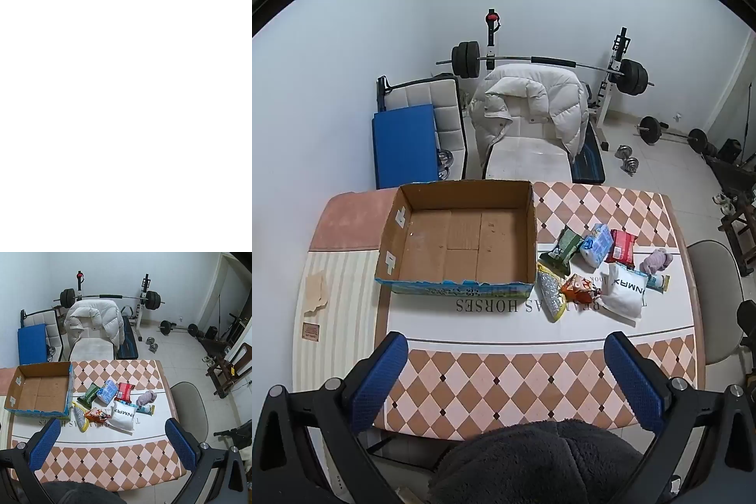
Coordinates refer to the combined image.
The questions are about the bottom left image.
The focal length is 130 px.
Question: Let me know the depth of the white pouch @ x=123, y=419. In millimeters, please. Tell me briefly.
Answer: Roughly 493 millimeters from the viewpoint.

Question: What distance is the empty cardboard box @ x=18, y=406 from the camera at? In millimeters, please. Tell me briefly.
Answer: Somewhere near 467 millimeters.

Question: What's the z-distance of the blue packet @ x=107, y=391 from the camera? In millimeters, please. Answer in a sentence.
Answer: The camera is 556 millimeters from the blue packet @ x=107, y=391.

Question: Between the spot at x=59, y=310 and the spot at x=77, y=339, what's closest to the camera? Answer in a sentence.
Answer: I'd say the spot at x=77, y=339.

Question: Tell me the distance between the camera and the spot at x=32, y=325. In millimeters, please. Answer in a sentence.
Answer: It's about 900 millimeters away.

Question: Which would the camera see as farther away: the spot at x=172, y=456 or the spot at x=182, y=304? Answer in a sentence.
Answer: The spot at x=182, y=304 sits farther back.

